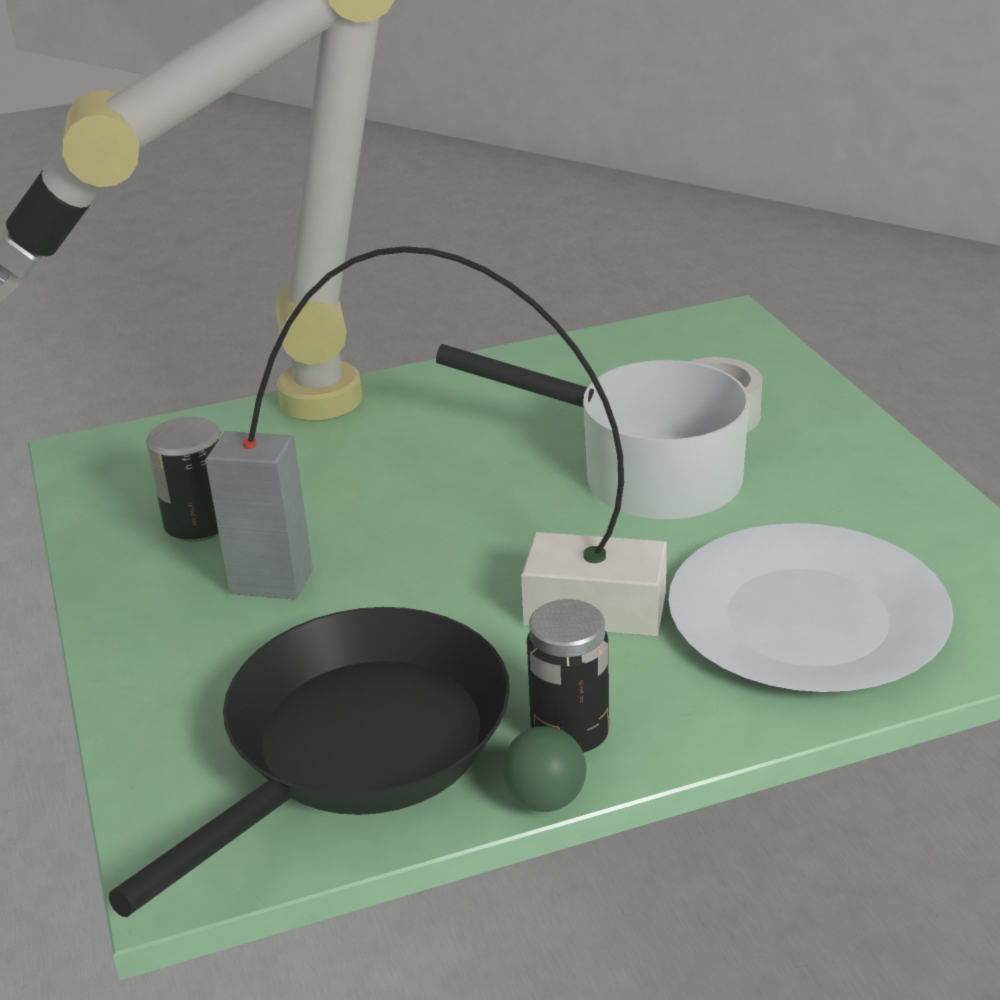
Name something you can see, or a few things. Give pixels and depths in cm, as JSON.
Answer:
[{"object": "pot", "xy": [648, 412], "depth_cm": 165.5}, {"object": "ball", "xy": [544, 769], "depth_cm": 115.8}]

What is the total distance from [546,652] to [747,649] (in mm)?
239

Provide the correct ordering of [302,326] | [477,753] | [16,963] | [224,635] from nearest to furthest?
[477,753]
[224,635]
[302,326]
[16,963]

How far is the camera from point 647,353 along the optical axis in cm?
184.3

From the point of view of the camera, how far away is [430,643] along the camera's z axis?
4.424 ft

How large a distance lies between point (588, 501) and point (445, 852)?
1.663ft

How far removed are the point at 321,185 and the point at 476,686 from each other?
1.993 feet

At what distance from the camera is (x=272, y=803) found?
45.83 inches

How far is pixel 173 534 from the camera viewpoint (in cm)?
154.3

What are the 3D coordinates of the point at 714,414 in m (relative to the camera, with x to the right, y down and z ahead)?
(0.232, -0.093, 1.628)

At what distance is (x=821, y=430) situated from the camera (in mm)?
1670

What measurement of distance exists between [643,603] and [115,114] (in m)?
0.706

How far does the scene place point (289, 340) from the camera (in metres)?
1.685

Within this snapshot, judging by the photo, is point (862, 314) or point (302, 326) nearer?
point (302, 326)

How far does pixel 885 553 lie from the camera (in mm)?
1440

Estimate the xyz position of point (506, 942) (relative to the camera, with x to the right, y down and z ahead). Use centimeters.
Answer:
(0.9, 63.2, 214.9)

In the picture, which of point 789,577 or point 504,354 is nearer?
point 789,577

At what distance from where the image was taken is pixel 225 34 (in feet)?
4.918
